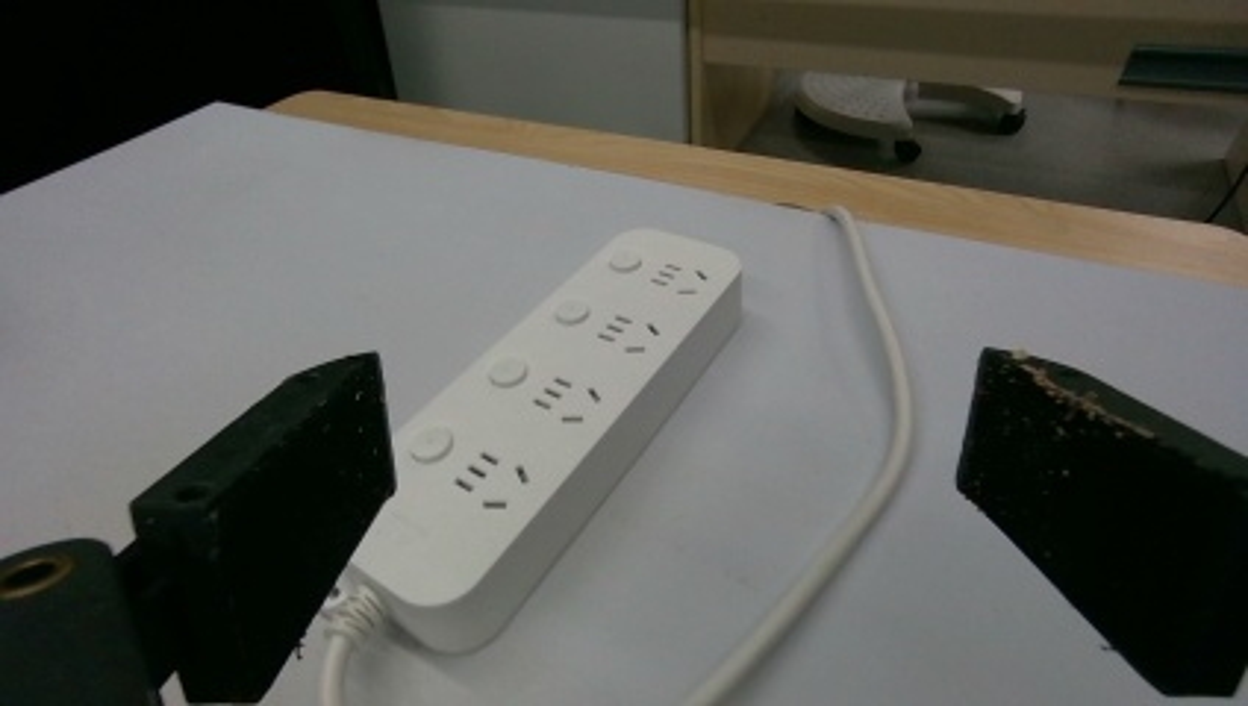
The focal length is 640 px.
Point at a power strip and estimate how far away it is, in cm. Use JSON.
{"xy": [516, 448], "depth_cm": 22.5}
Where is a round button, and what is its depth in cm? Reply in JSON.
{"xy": [434, 439], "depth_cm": 23.0}
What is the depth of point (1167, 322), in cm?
29.2
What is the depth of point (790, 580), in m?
0.213
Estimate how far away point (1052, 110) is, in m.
1.972
